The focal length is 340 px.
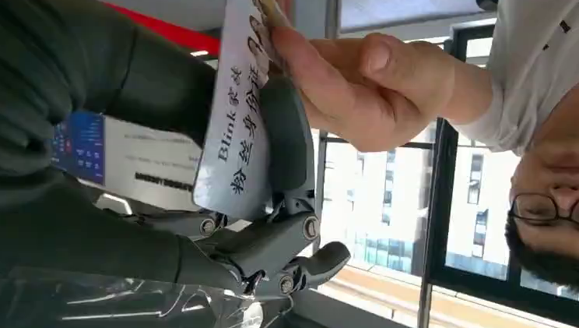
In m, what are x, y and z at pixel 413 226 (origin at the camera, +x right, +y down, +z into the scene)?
(1.387, 0.698, 3.764)

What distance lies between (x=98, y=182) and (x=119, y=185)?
646 mm

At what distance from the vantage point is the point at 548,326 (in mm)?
3227

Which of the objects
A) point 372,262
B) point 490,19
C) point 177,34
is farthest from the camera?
point 372,262

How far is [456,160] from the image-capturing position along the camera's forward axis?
3.42 meters

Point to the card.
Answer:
[233, 109]

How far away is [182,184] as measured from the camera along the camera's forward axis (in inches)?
160.98

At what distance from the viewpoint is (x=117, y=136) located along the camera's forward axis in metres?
4.92

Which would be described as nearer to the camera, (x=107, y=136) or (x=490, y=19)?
(x=490, y=19)

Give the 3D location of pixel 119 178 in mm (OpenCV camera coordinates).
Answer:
(-2520, 209, 4947)

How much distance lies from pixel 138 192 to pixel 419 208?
144.81 inches

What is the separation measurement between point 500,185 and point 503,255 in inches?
26.99

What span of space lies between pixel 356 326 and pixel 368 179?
1747 millimetres

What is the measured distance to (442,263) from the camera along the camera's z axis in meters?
3.57

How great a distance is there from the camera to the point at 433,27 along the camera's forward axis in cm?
320.2

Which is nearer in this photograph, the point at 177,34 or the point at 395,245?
the point at 177,34

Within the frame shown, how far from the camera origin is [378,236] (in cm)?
400.6

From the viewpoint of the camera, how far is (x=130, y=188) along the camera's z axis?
479.1 centimetres
